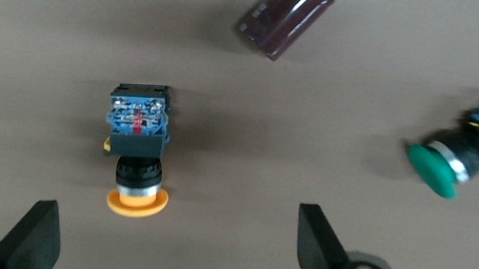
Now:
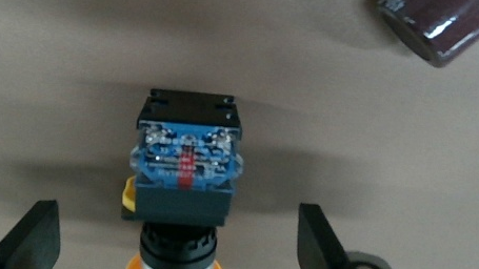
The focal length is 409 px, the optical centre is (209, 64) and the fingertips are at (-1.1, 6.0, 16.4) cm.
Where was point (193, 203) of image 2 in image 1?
[143, 143]
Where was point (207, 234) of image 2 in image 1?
[154, 164]
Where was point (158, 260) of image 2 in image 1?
[124, 179]
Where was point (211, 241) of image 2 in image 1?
[157, 168]
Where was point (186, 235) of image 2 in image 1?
[141, 164]
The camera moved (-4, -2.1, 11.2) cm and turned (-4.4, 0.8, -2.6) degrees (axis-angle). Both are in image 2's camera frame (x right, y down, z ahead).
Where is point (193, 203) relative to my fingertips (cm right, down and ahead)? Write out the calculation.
Match in image 1: (143, 143)
Lens distortion: small
Without the rotation = (143, 143) rotated by (4.4, -0.8, 2.6) degrees = (135, 108)
Disparity in y = 108 - 203 = -95 px
Pixels from centre = 108 - 64 = 44 px
Depth = (focal length * move down - pixels from centre * move ahead) / disparity = (409 * (-2.1) - 44 * 11.2) / (-95) = (-858.9 - 492.8) / (-95) = -1351.7 / (-95) = 14.2 cm
Right of the camera = (x - centre x) * depth / focal length = (193 - 209) * 14.2 / 409 = -0.6 cm
Down from the camera = (y - centre y) * depth / focal length = (203 - 64) * 14.2 / 409 = 4.8 cm
From the fingertips = (right, down, depth) - fingertips = (-0.6, 4.8, 14.2) - (-1.1, 6.0, 16.4) = (0.5, -1.2, -2.2) cm
Between the fingers? maybe
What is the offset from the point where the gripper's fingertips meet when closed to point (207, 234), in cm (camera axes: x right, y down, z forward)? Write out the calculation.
Match in image 1: (154, 164)
Lens distortion: small
Without the rotation = (154, 164) rotated by (4.4, -0.8, 2.6) degrees = (145, 129)
Disparity in y = 129 - 234 = -105 px
Pixels from centre = 129 - 64 = 65 px
Depth = (focal length * move down - pixels from centre * move ahead) / disparity = (409 * (-2.1) - 65 * 11.2) / (-105) = (-858.9 - 728) / (-105) = -1586.9 / (-105) = 15.1 cm
Right of the camera = (x - centre x) * depth / focal length = (207 - 209) * 15.1 / 409 = -0.1 cm
Down from the camera = (y - centre y) * depth / focal length = (234 - 64) * 15.1 / 409 = 6.3 cm
From the fingertips = (right, down, depth) - fingertips = (-0.1, 6.3, 15.1) - (-1.1, 6.0, 16.4) = (1.0, 0.3, -1.3) cm
Between the fingers? yes
